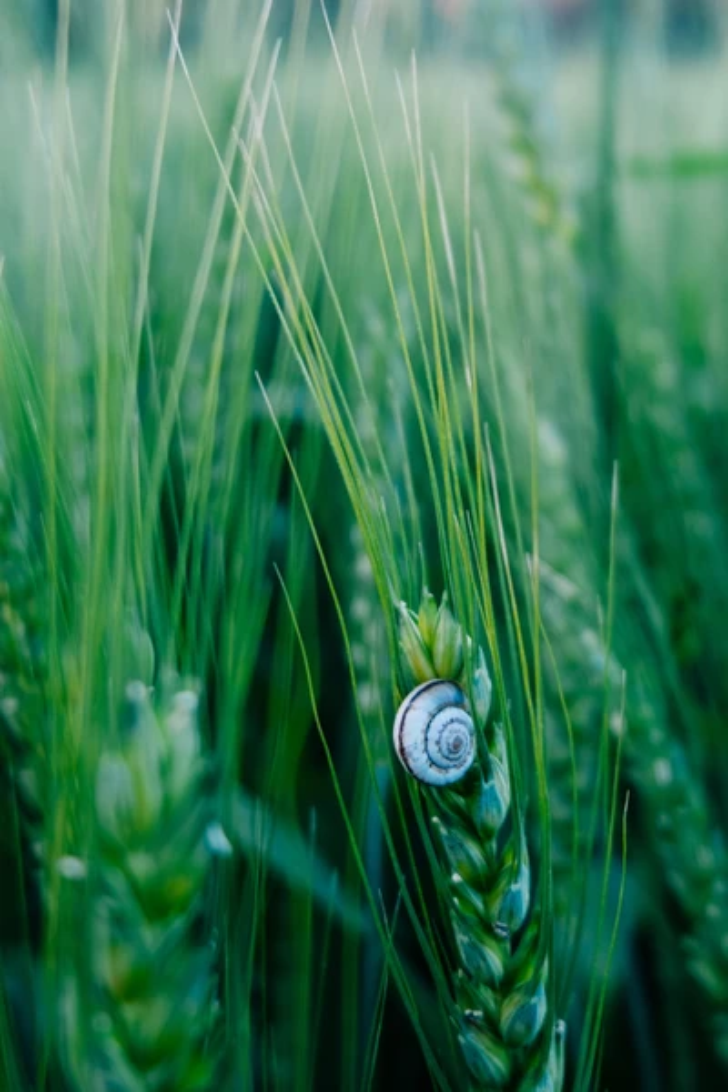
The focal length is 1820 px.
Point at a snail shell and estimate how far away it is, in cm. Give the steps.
Pixel: (435, 732)
Edges: (434, 679), (437, 785)
Span in pixels = √((437 - 434)² + (785 - 679)²) = 106 px
True span ≈ 1.4 cm
Depth = focal length · true span / span in pixels = 1820 · 1.4 / 106 = 24.0 cm
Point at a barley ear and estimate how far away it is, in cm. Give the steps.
Pixel: (151, 903)
Edges: (148, 1089), (166, 685)
Span in pixels = √((166 - 148)² + (1089 - 685)²) = 404 px
True span ≈ 5.0 cm
Depth = focal length · true span / span in pixels = 1820 · 5.0 / 404 = 22.5 cm
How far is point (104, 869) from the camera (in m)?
0.23
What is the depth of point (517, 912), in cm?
25.2
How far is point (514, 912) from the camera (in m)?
0.25
